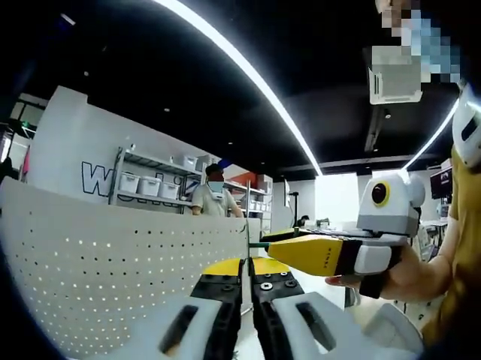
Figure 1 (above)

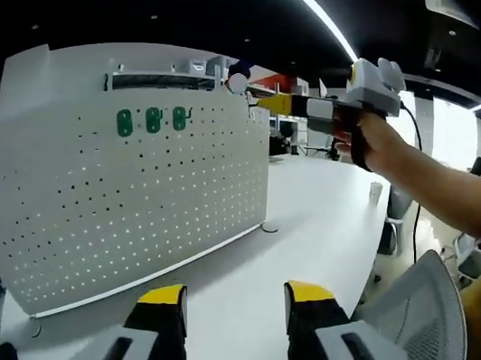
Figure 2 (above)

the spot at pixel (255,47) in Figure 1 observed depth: 1.3m
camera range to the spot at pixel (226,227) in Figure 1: 0.4m
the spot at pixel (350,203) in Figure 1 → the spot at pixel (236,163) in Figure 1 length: 4.2m
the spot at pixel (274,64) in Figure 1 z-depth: 1.5m
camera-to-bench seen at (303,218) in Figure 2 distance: 0.6m
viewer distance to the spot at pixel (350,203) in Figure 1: 4.6m
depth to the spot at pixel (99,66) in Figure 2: 1.7m
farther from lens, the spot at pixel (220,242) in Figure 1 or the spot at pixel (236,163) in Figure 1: The spot at pixel (236,163) in Figure 1
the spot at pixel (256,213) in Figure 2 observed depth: 0.6m
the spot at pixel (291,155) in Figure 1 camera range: 4.3m
